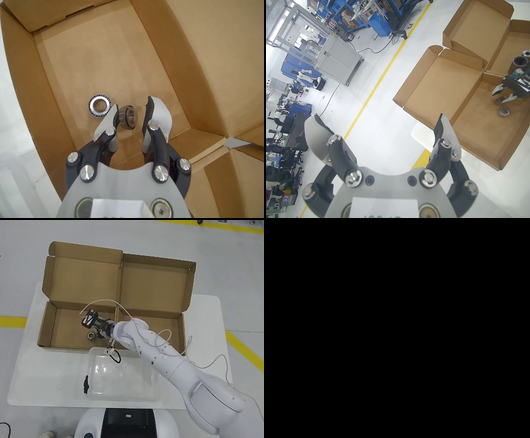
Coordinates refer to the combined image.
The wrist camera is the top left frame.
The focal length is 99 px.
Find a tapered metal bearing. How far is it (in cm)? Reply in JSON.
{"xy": [127, 117], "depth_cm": 12.7}
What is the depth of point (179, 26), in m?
0.114
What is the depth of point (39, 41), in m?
0.168
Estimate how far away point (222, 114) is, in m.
0.108
